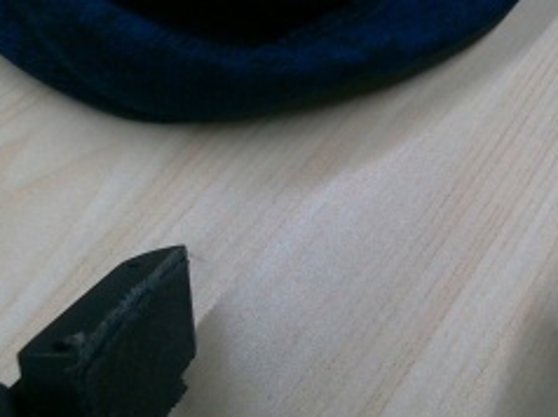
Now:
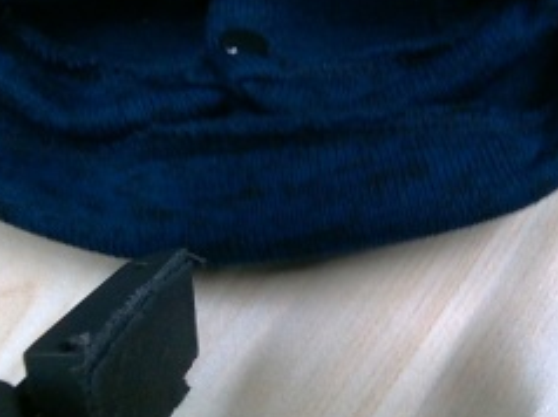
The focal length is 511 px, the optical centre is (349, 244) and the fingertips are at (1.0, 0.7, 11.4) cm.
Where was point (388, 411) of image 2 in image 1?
[398, 411]
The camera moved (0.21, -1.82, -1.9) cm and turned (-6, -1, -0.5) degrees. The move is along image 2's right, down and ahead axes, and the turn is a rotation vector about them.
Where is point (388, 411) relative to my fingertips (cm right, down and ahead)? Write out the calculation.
Same point in image 1: (398, 411)
Lens distortion: small
Without the rotation = (398, 411) rotated by (6, 1, 0.5) degrees = (404, 354)
Shift in y = 354 - 411 = -57 px
Pixels from centre = 354 - 244 = 110 px
Depth = (focal length * move down - pixels from centre * move ahead) / shift = (511 * (-1.82) - 110 * (-1.9)) / (-57) = (-930.02 - (-209)) / (-57) = -721.02 / (-57) = 12.6 cm
Right of the camera = (x - centre x) * depth / focal length = (388 - 349) * 12.6 / 511 = 1.0 cm
Down from the camera = (y - centre y) * depth / focal length = (411 - 244) * 12.6 / 511 = 4.1 cm
From the fingertips = (right, down, depth) - fingertips = (1.0, 4.1, 12.6) - (1.0, 0.7, 11.4) = (0.0, 3.4, 1.2) cm
Between the fingers? no
